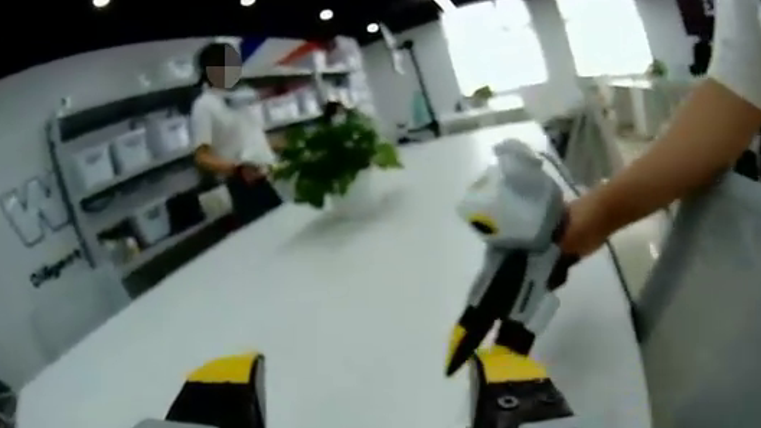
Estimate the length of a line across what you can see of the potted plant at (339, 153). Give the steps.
Actual size ≈ 29.9 cm
Edges: (294, 196), (372, 123)
Size in pixels = √((372 - 294)² + (196 - 123)²) = 107 px
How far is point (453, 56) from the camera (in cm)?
446.4
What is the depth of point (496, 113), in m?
2.85
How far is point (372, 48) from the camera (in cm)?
480.3
